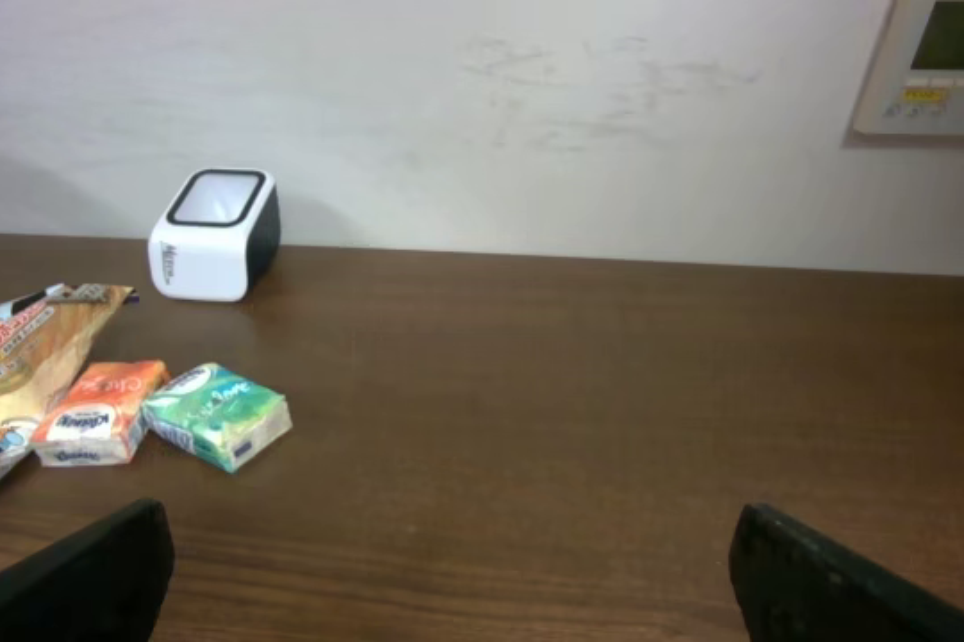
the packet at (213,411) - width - 0.078 m
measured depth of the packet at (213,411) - 0.347 m
